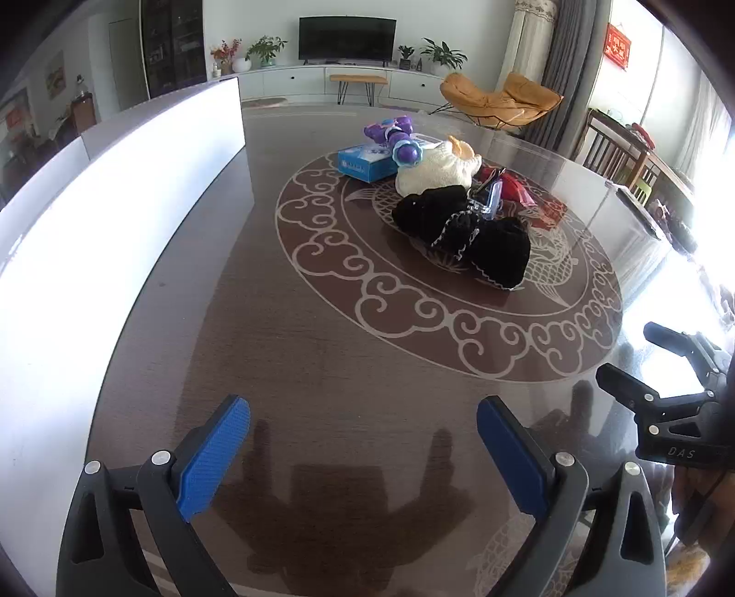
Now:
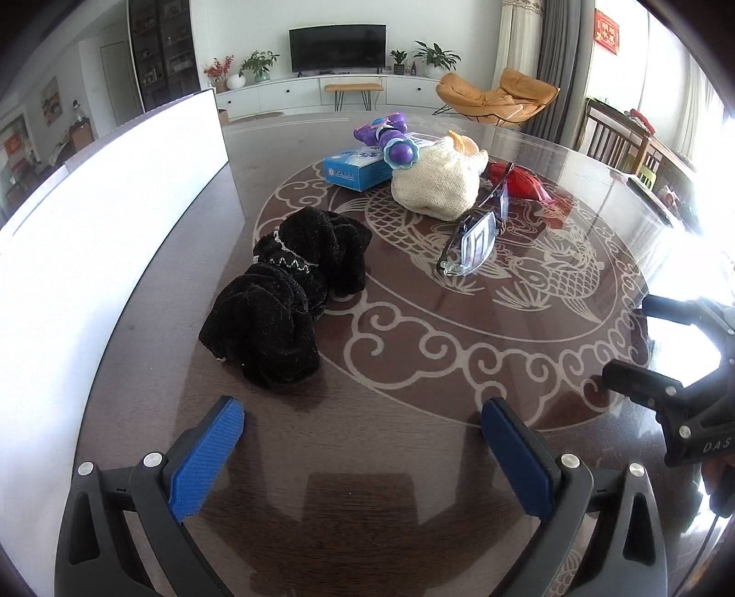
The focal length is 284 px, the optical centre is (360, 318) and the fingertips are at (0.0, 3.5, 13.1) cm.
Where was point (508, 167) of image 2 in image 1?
[499, 171]
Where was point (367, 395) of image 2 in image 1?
[373, 341]
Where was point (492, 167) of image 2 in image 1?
[484, 171]
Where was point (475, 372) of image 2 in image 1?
[458, 331]
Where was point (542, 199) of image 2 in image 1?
[525, 201]
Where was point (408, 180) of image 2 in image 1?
[411, 177]
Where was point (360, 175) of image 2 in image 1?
[370, 169]
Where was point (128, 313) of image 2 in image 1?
[154, 278]
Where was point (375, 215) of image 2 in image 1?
[381, 204]
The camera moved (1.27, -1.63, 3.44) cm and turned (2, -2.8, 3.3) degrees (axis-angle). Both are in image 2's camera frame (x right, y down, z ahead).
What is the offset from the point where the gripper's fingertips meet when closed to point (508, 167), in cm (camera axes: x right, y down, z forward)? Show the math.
Match in image 1: (499, 171)
Lens distortion: too large to triangulate
Estimated depth ~ 19.9 cm
Right of the camera ~ 13.1 cm
Down from the camera ~ -13.4 cm
From the fingertips = (right, down, depth) - fingertips = (13.1, -13.4, 19.9) - (0.0, 3.5, 13.1) = (13.1, -16.9, 6.8) cm
Between the fingers? no
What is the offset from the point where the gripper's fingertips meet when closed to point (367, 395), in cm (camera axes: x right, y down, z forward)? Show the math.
Match in image 1: (373, 341)
Lens distortion: small
With the camera's turn undone = (373, 341) rotated by (-2, 2.8, -3.3) degrees = (389, 350)
Parallax in y = 350 - 395 = -45 px
Pixels from centre = 350 - 318 = 32 px
Depth = (focal length * move down - pixels from centre * move ahead) / parallax = (284 * (-1.63) - 32 * 3.44) / (-45) = (-462.92 - 110.08) / (-45) = -573 / (-45) = 12.7 cm
Right of the camera = (x - centre x) * depth / focal length = (367 - 360) * 12.7 / 284 = 0.3 cm
Down from the camera = (y - centre y) * depth / focal length = (395 - 318) * 12.7 / 284 = 3.4 cm
From the fingertips = (right, down, depth) - fingertips = (0.3, 3.4, 12.7) - (0.0, 3.5, 13.1) = (0.3, -0.1, -0.4) cm
Between the fingers? yes
